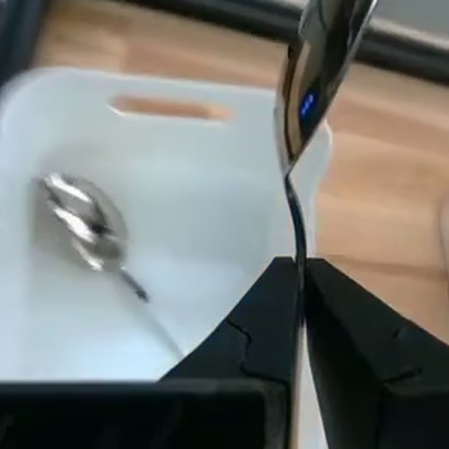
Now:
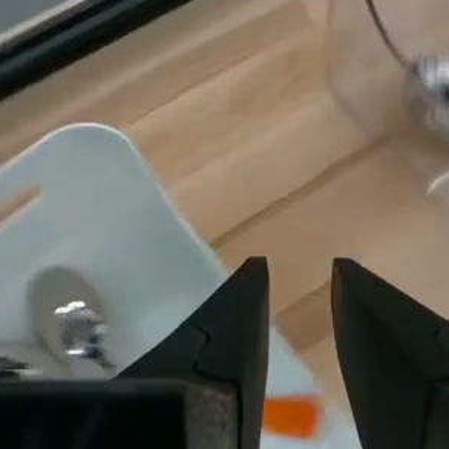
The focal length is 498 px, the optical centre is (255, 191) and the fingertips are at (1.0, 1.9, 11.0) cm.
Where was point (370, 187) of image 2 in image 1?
[416, 303]
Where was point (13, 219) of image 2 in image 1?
[189, 122]
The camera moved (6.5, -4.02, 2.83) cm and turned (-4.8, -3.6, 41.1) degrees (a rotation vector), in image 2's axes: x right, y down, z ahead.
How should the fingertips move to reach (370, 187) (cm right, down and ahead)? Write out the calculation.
Match in image 1: (416, 303)
Lens distortion: small
Corrected for the turn = (416, 303) rotated by (4.8, 3.6, -41.1) degrees = (469, 119)
Shift in x = 469 - 370 = 99 px
Pixels from centre = 469 - 255 = 214 px
Depth = (focal length · move right - pixels from centre · move ahead) / shift = (498 · 6.5 - 214 · 2.83) / 99 = (3237 - 605.62) / 99 = 2631.38 / 99 = 26.6 cm
Right of the camera = (x - centre x) · depth / focal length = (370 - 255) · 26.6 / 498 = 6.1 cm
Down from the camera = (y - centre y) · depth / focal length = (187 - 191) · 26.6 / 498 = -0.2 cm
Offset = (right, down, depth) - fingertips = (6.1, -0.2, 26.6) - (1.0, 1.9, 11.0) = (5.1, -2.1, 15.6) cm
Between the fingers? no
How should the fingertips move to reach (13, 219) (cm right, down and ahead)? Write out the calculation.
Match in image 1: (189, 122)
Lens distortion: small
Corrected for the turn = (189, 122) rotated by (4.8, 3.6, -41.1) degrees = (174, 133)
Shift in x = 174 - 13 = 161 px
Pixels from centre = 174 - 255 = -81 px
Depth = (focal length · move right - pixels from centre · move ahead) / shift = (498 · 6.5 - (-81) · 2.83) / 161 = (3237 - (-229.23)) / 161 = 3466.23 / 161 = 21.5 cm
Right of the camera = (x - centre x) · depth / focal length = (13 - 255) · 21.5 / 498 = -10.4 cm
Down from the camera = (y - centre y) · depth / focal length = (219 - 191) · 21.5 / 498 = 1.2 cm
Offset = (right, down, depth) - fingertips = (-10.4, 1.2, 21.5) - (1.0, 1.9, 11.0) = (-11.4, -0.7, 10.5) cm
Between the fingers? no
